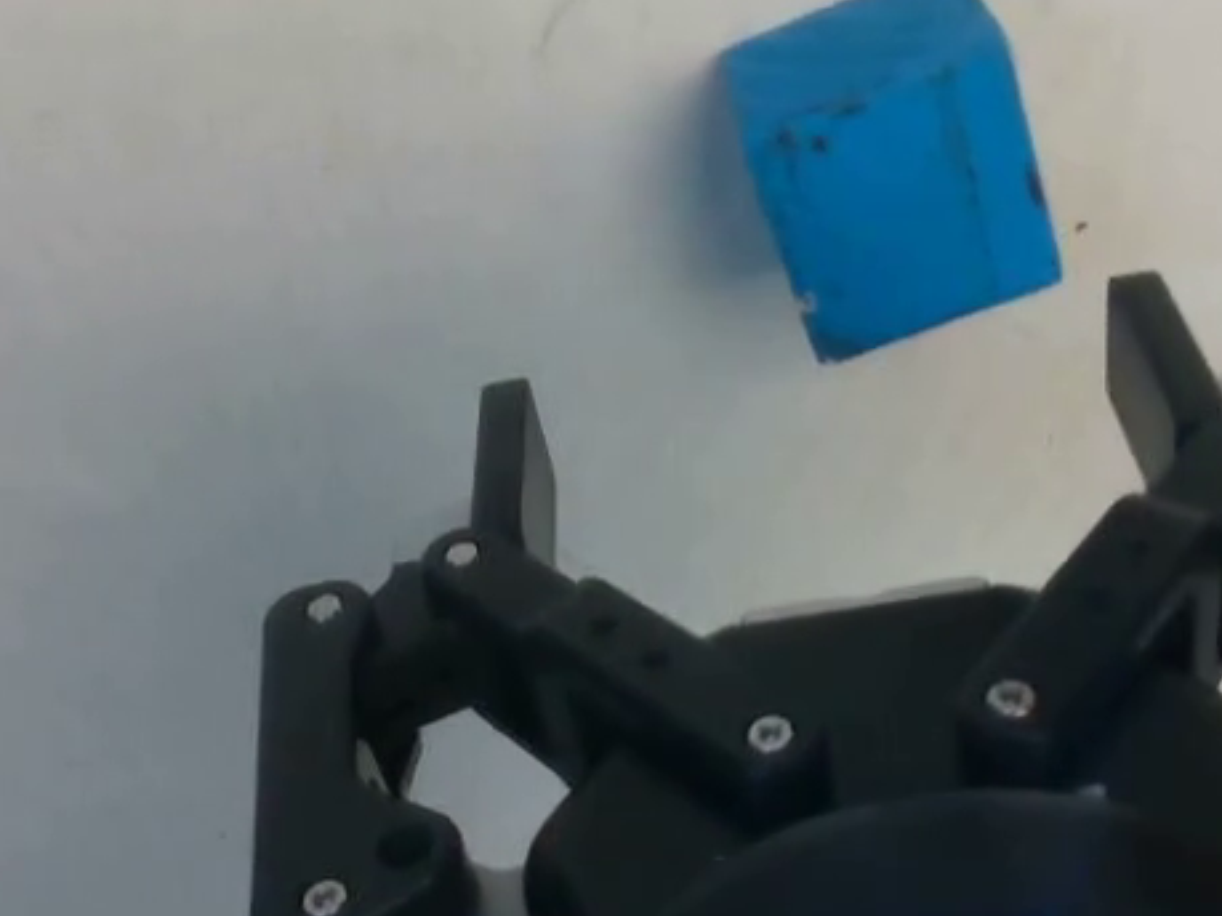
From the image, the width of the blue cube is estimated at 48 mm.
